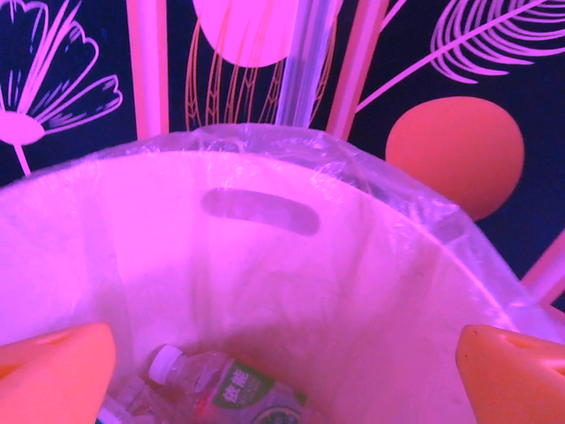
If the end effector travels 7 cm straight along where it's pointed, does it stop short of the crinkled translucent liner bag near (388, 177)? Yes.
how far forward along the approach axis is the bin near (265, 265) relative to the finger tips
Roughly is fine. 17 cm.
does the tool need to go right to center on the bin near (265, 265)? No.
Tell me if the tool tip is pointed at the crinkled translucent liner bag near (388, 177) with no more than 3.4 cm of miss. No.
